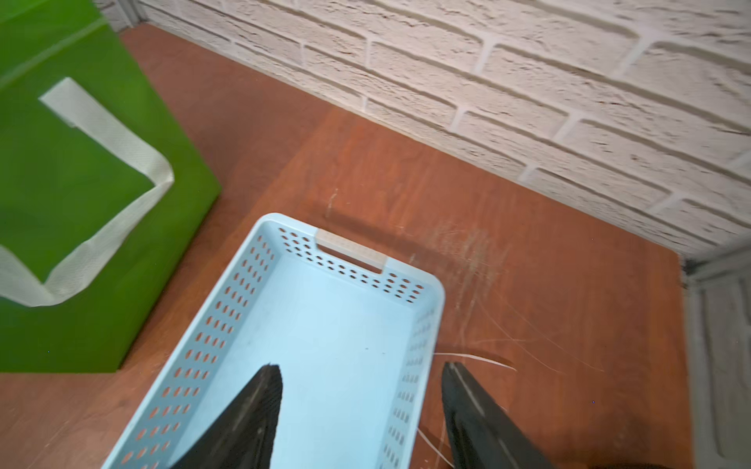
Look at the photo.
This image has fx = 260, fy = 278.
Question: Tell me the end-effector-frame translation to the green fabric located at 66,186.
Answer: 8.8 inches to the left / 1.1 inches up / 4.9 inches forward

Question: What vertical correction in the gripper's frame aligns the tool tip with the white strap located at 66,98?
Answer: 3.3 inches up

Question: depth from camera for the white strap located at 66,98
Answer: 7.5 inches

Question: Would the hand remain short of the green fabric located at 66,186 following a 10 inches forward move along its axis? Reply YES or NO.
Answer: NO

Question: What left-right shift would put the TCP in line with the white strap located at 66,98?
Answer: 8.5 inches to the left

